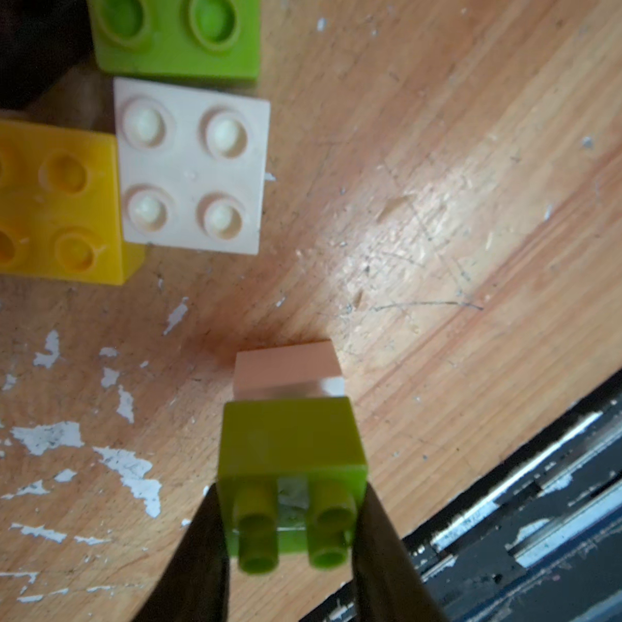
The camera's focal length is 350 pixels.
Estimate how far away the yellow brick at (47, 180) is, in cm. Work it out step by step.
Real size ≈ 3.2 cm
Opposite edges: (38, 276), (53, 127)
Size in the image = √((53 − 38)² + (276 − 127)²) = 150 px
Distance from the camera = focal length × real size ÷ size in the image = 350 × 3.2 ÷ 150 = 7.5 cm
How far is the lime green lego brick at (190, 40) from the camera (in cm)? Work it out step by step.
Real size ≈ 3.3 cm
Opposite edges: (94, 40), (259, 40)
Size in the image = 259 − 94 = 165 px
Distance from the camera = focal length × real size ÷ size in the image = 350 × 3.3 ÷ 165 = 7.0 cm
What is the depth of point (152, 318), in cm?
10.9
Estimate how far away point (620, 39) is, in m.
0.090
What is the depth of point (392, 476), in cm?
14.3
